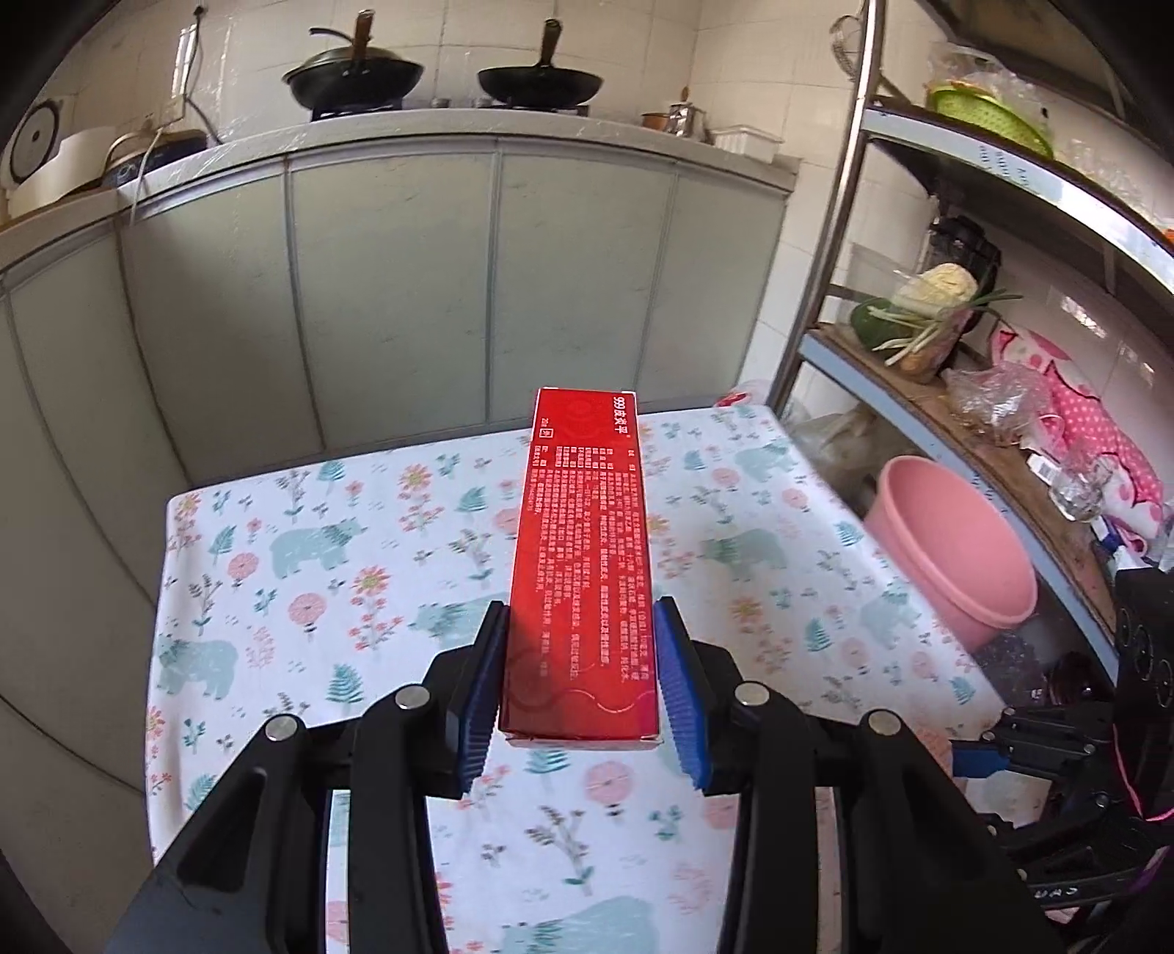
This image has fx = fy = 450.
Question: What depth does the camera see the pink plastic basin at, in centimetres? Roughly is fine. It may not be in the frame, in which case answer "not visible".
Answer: 41 cm

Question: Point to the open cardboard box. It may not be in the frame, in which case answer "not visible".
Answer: not visible

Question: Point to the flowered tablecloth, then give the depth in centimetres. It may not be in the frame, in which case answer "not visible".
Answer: (309, 558), 24 cm

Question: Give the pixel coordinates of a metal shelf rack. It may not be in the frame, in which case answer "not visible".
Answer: (942, 416)

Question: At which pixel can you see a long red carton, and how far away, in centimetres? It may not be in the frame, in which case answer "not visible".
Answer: (584, 558), 13 cm

